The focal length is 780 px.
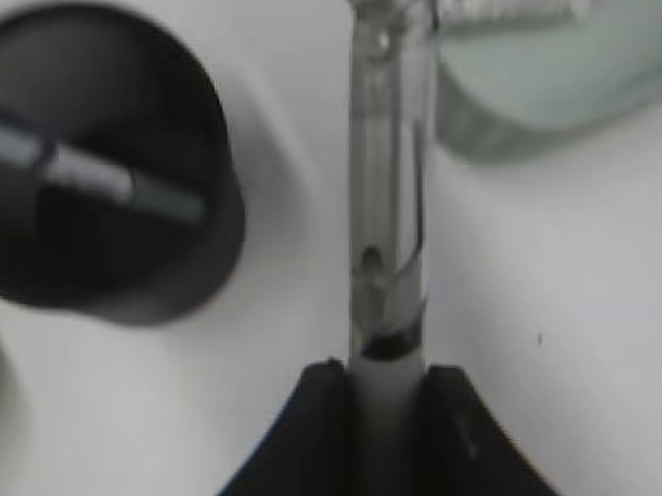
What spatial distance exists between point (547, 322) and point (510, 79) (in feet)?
0.34

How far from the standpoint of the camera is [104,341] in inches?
12.17

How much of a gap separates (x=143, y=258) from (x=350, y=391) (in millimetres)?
204

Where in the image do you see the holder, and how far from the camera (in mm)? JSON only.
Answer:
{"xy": [79, 250], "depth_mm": 291}

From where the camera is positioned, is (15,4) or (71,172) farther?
(15,4)

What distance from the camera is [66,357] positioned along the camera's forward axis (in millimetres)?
307

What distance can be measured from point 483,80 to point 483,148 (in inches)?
2.13

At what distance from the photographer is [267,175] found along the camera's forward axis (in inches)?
12.63

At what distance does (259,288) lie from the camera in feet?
1.03

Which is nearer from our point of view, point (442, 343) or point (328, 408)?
point (328, 408)

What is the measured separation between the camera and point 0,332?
0.31 meters

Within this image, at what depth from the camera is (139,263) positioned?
11.84 inches

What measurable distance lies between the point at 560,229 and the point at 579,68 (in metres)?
0.07

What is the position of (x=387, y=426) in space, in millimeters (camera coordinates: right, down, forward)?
(8, 25, 110)

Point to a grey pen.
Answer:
(390, 226)

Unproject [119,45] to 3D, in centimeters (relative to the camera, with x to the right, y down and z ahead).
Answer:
(-6.2, -5.9, 23.1)

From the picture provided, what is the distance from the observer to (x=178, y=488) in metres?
0.30

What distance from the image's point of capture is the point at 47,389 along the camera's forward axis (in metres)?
0.30

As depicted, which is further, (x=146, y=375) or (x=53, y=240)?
(x=146, y=375)
